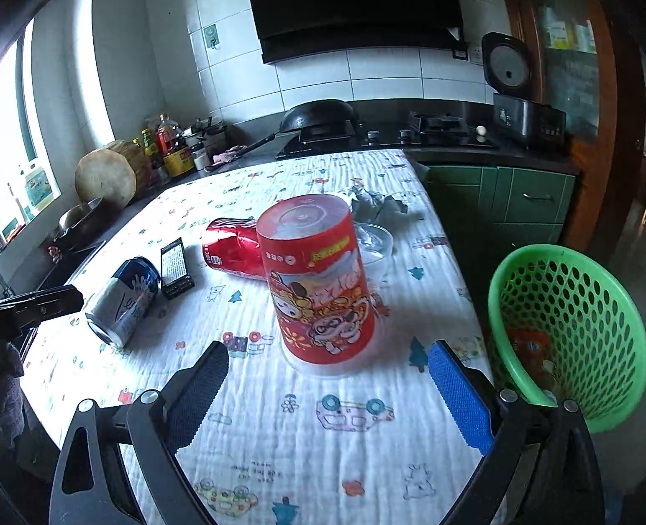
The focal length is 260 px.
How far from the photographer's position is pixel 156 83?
3.005 feet

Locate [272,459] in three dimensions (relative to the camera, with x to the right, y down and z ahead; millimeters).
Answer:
(-35, 134, 136)

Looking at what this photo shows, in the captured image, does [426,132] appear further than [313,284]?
Yes

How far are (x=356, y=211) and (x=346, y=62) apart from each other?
102.8 cm

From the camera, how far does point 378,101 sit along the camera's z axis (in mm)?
989

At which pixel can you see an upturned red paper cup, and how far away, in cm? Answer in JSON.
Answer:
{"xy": [318, 280], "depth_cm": 14.1}

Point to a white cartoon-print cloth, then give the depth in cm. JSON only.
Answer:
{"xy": [327, 427], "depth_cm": 15.2}

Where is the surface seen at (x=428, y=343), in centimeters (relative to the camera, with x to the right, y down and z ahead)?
(8.5, 6.5, 18.9)

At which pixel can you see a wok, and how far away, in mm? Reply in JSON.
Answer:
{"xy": [318, 112], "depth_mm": 819}

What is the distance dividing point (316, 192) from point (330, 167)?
13.8 cm

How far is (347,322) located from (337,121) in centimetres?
85.7

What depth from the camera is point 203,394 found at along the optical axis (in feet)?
0.266

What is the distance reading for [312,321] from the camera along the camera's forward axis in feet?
0.515

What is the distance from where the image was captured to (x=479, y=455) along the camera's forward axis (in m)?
0.110

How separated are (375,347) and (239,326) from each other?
0.131m

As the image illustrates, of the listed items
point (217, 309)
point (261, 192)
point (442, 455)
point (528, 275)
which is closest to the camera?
point (442, 455)

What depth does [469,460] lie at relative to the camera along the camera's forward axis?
109 mm

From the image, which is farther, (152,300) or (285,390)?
(152,300)

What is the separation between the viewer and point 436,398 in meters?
0.152

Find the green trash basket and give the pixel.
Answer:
(569,331)

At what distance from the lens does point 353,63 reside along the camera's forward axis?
0.890 meters

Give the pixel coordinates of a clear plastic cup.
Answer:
(375, 247)
